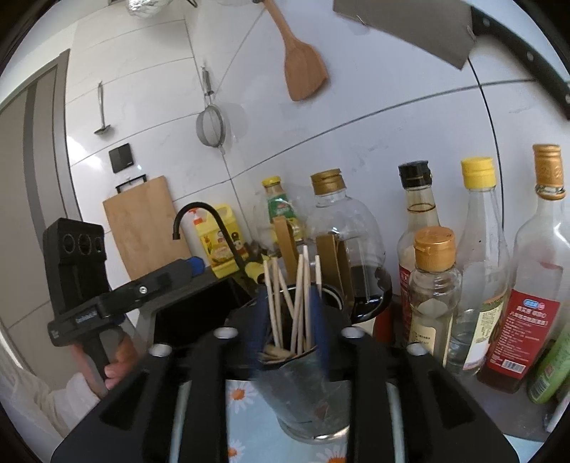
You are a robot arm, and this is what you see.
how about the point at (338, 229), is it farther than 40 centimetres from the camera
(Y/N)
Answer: N.
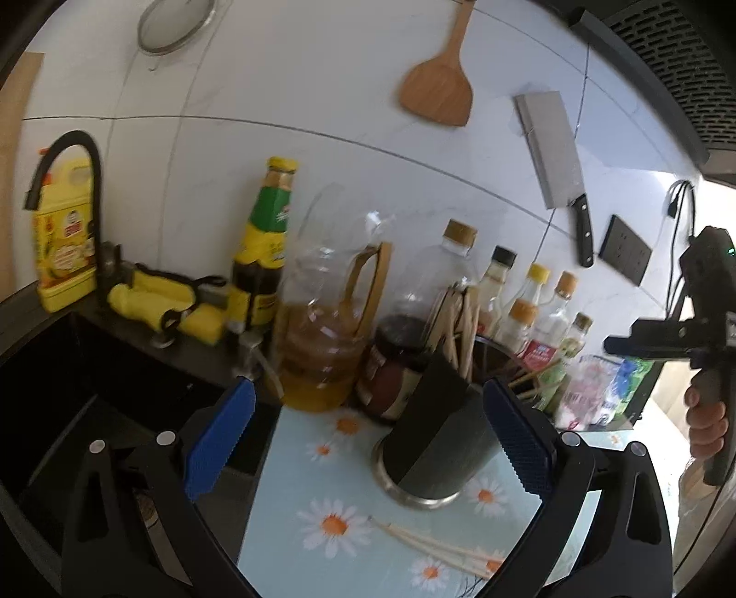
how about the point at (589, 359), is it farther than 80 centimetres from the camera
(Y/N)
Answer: N.
